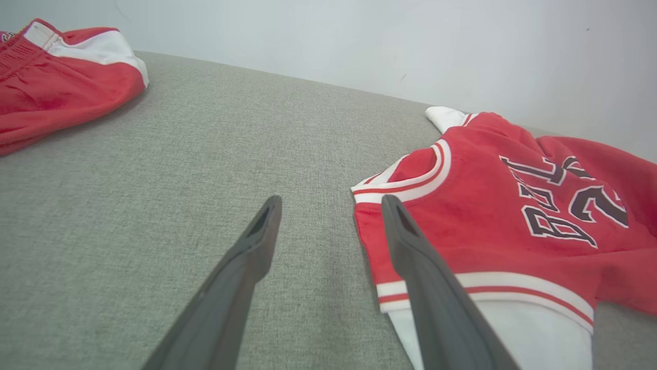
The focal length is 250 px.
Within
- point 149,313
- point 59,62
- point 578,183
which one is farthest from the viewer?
point 578,183

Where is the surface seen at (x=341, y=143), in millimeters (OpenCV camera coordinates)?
(13, -53, 246)

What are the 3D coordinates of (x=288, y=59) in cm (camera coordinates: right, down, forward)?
(-8.6, -29.4, 52.6)

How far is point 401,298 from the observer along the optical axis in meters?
0.142

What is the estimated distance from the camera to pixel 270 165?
0.203 metres

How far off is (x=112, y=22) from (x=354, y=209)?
2.066 ft

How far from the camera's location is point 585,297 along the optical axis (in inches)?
6.24

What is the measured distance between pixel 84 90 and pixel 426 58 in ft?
1.937

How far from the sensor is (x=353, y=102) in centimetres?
34.3

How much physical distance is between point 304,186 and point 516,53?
2.150 ft

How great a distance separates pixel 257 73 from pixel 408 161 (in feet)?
0.887

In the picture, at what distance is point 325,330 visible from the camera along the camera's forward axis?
134 mm

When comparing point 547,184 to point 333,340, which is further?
point 547,184

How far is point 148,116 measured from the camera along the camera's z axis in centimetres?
21.7

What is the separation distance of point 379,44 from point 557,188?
17.60 inches

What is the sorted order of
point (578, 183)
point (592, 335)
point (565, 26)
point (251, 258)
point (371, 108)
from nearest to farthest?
point (251, 258), point (592, 335), point (578, 183), point (371, 108), point (565, 26)

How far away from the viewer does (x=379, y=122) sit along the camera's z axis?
305 millimetres

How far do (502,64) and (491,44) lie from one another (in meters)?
0.058

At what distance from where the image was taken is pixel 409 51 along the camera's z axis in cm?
53.1

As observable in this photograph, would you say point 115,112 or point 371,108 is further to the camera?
point 371,108

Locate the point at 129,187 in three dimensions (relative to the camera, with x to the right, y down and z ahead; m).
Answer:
(-0.135, -0.006, 0.163)

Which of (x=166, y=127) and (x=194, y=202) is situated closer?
(x=194, y=202)

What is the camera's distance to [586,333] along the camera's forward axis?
0.478 ft
